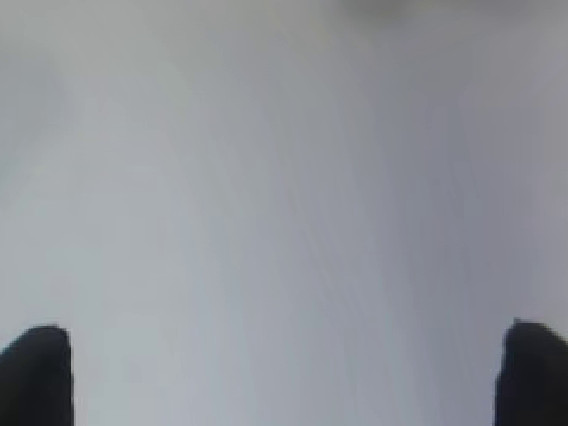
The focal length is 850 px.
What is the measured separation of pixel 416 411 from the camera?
315 millimetres

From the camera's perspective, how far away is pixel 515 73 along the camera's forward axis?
0.308 m

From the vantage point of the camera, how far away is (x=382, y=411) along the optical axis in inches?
12.38

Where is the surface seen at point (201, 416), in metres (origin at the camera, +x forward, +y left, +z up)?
(0.313, 0.030, -0.074)

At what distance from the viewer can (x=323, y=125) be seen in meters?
0.308

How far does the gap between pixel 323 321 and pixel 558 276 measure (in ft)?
0.284

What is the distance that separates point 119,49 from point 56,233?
0.071m

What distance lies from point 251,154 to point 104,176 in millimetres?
54

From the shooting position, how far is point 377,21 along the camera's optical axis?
30.6 centimetres

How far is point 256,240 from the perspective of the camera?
12.21 inches

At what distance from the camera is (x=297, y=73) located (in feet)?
1.007

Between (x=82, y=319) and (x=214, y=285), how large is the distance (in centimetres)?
5.0

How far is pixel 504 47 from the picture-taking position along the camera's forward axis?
1.010 feet

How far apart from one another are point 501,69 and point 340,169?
0.069m

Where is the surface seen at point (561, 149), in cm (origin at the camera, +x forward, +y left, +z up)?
(31.0, -10.1, 2.3)

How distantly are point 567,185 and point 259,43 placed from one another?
0.123 metres

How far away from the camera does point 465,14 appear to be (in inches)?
12.08

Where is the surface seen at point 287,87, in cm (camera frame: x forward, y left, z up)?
(30.7, -0.1, 4.6)
